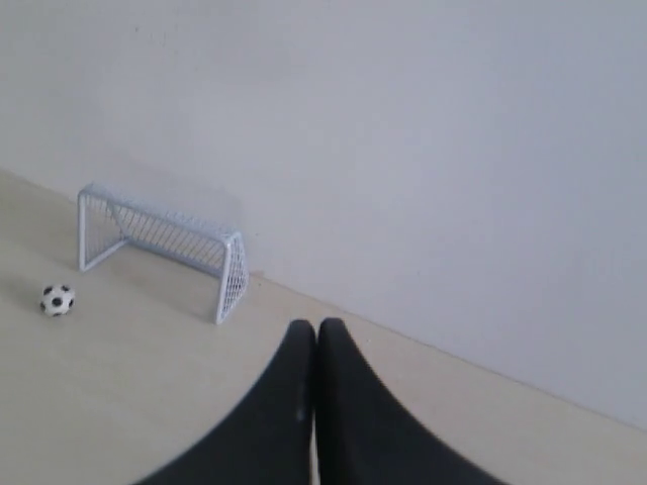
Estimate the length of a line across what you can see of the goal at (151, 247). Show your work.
Physical size ~ 22.5 cm
Opposite edges: (78, 219), (247, 284)
Apparent size = sqrt((247 - 78)**2 + (284 - 219)**2) = 181 px
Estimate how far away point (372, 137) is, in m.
0.572
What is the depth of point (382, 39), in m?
0.521
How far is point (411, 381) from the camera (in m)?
0.614
